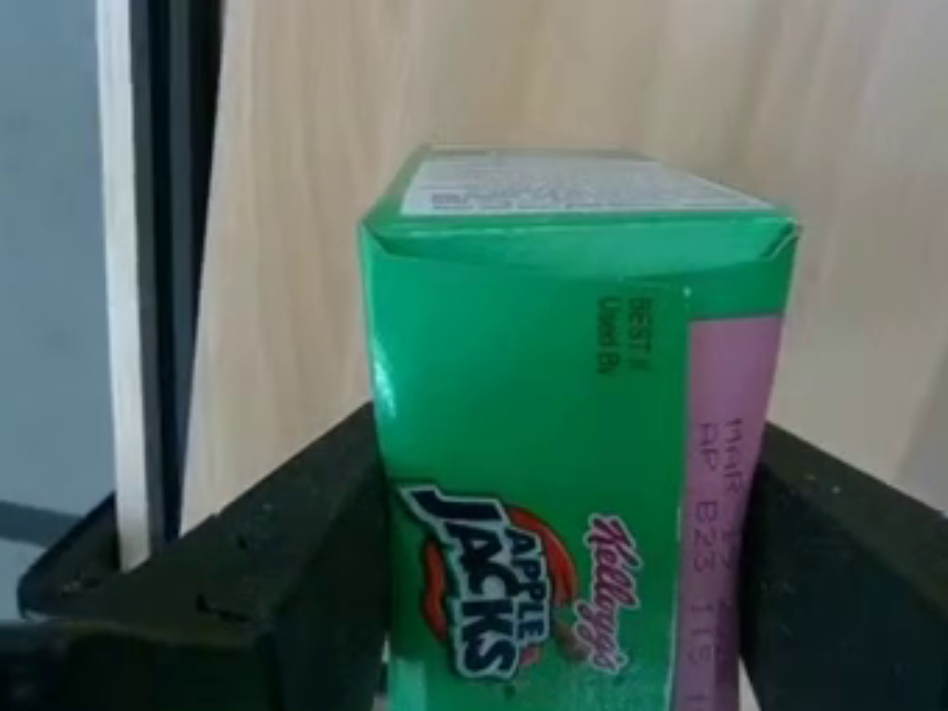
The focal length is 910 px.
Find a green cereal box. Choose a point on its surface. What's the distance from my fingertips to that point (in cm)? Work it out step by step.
Where the fingertips would meet: at (554, 439), depth ≈ 11.0 cm
Green cereal box: at (581, 375), depth ≈ 7.9 cm
Forward = object depth - fingertip depth = 7.9 - 11.0 = -3.1 cm
Right of the fingertips ≈ 0.0 cm
Down from the fingertips ≈ -1.1 cm
Straight-line distance = √(forward² + right² + down²) = √((-3.1)² + 0.0² + (-1.1)²) = 3.3 cm
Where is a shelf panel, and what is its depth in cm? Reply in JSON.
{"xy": [910, 104], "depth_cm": 20.7}
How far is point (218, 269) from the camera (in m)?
0.250
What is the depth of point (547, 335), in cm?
7.9
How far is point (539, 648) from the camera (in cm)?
8.6
